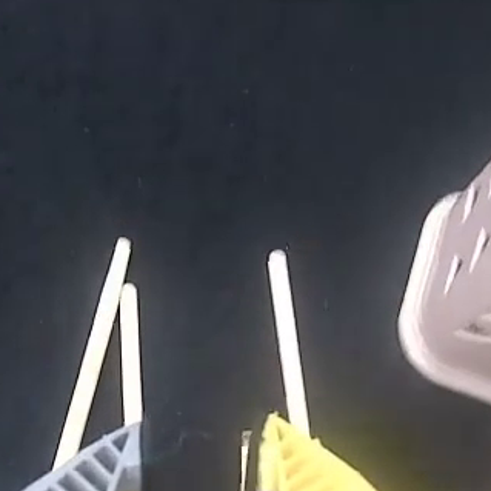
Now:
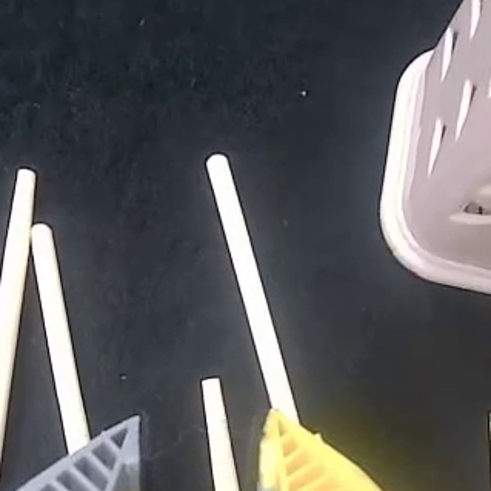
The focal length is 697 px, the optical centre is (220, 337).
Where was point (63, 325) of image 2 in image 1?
[137, 370]
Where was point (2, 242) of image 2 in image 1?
[97, 295]
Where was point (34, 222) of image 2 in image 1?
[125, 281]
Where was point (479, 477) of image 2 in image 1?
out of view
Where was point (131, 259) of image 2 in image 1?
[195, 324]
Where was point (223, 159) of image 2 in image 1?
[283, 254]
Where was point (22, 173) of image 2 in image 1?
[121, 240]
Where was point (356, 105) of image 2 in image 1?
[390, 231]
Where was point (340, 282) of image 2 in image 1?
[361, 369]
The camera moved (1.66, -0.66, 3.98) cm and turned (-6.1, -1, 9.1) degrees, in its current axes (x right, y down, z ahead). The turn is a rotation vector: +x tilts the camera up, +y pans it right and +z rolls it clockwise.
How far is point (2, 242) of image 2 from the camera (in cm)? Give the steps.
Match in image 1: (97, 295)
Lens distortion: small
Without the rotation = (97, 295) rotated by (6.1, 1, -9.1) degrees = (97, 240)
Disparity in x = 97 - 2 = 95 px
Pixels from centre = 97 - 220 = -123 px
Depth = (focal length * move right - pixels from centre * move ahead) / disparity = (697 * 1.66 - (-123) * 3.98) / 95 = (1157.02 - (-489.54)) / 95 = 1646.56 / 95 = 17.3 cm
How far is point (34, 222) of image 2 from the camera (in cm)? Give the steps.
Match in image 1: (125, 281)
Lens distortion: small
Without the rotation = (125, 281) rotated by (6.1, 1, -9.1) degrees = (122, 221)
Disparity in x = 122 - 34 = 88 px
Pixels from centre = 122 - 220 = -98 px
Depth = (focal length * move right - pixels from centre * move ahead) / disparity = (697 * 1.66 - (-98) * 3.98) / 88 = (1157.02 - (-390.04)) / 88 = 1547.06 / 88 = 17.6 cm
